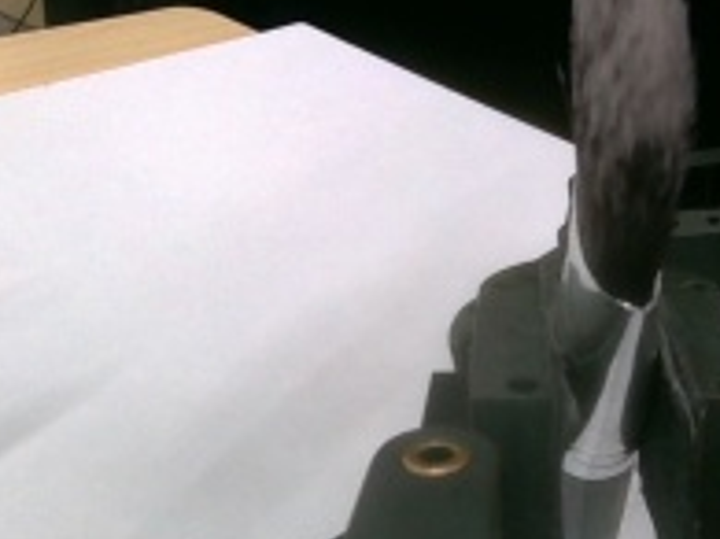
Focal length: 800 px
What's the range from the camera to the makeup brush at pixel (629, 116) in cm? Roughly 6.6cm.
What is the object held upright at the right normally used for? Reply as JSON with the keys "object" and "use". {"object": "brush", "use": "applying makeup powder"}
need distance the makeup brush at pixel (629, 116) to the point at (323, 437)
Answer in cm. Around 22.4cm.
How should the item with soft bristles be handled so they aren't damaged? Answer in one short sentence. Hold it by its handle or metal collar and avoid pressing or bending the bristles.
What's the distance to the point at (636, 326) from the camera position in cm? 7.8cm, roughly.
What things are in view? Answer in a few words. Brush, dark gripper, white sheet, wooden surface
